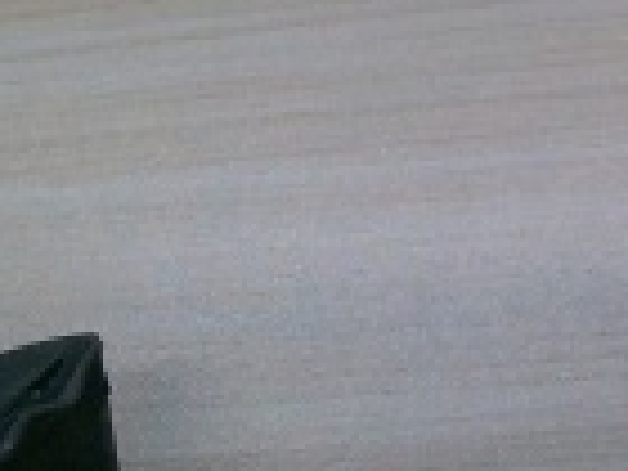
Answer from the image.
- Of pixel (266,29) and pixel (562,441), which is a longer way from the camera?
- pixel (266,29)
- What is the distance between the camera and pixel (109,47)? A rough figure will do.
- 14 centimeters
- Need depth of pixel (186,15) from the camera. A rough figure will do.
- 14 centimeters
- What's the range from the camera to pixel (365,195)? A rough figure will do.
- 12 centimeters
